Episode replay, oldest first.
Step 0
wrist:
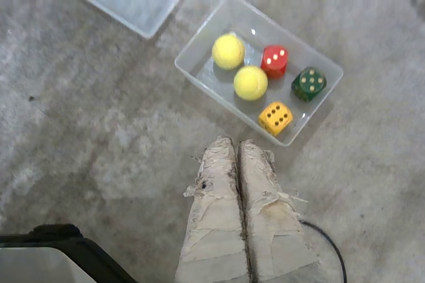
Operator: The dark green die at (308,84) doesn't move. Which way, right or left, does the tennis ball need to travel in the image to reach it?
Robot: right
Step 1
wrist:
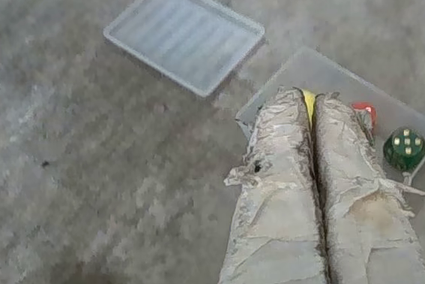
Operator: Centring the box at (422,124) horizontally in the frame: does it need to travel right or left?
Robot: left
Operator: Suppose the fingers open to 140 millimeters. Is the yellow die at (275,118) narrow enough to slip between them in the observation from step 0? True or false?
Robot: true
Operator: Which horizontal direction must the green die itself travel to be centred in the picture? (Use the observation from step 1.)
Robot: left
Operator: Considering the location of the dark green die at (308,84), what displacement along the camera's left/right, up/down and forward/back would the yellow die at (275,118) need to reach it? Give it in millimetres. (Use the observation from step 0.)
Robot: 62 millimeters to the right, then 63 millimeters up, then 2 millimeters forward
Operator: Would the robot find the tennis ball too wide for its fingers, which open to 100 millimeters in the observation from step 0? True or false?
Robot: false
